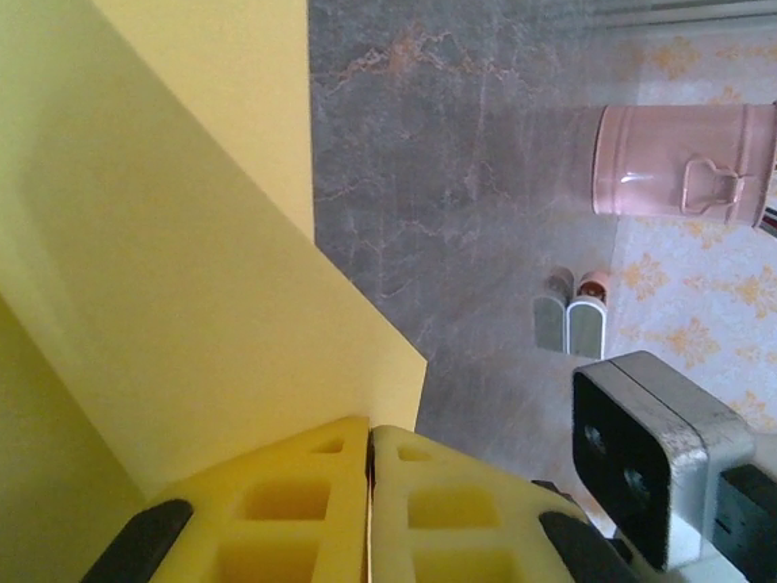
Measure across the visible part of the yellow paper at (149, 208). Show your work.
Real size ≈ 3.4 cm
Edge pixels: (23, 323), (219, 145)
Size in the image = √((219 - 23)² + (323 - 145)²) = 265 px
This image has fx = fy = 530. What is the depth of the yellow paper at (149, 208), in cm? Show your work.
Distance from the camera = focal length · real size / size in the image = 530 · 3.4 / 265 = 6.8 cm
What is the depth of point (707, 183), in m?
0.378
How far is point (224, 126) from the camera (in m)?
0.078
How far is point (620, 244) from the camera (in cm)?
64.0
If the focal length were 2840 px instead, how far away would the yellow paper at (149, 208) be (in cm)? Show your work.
Distance from the camera = focal length · real size / size in the image = 2840 · 3.4 / 265 = 36.4 cm
